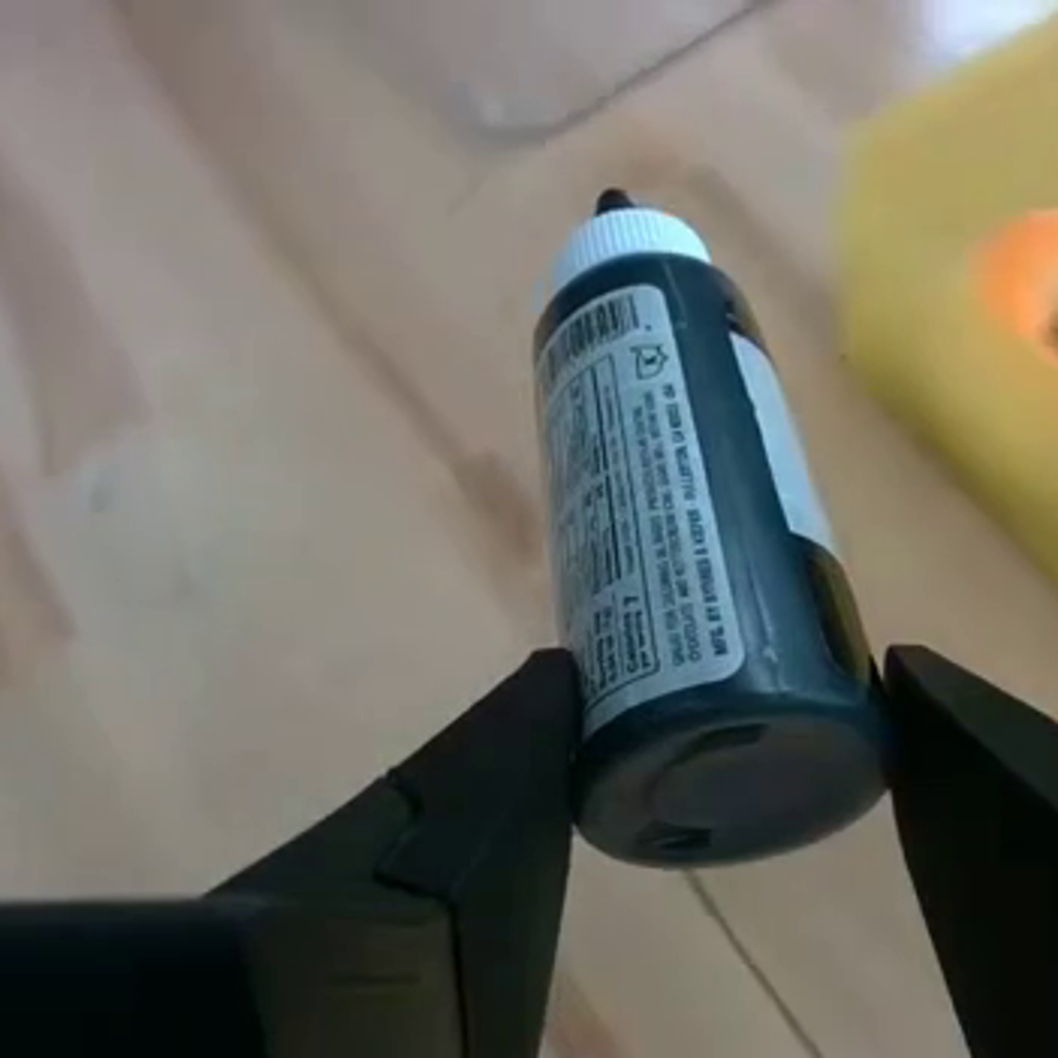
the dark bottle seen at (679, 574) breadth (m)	0.03
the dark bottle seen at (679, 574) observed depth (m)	0.10
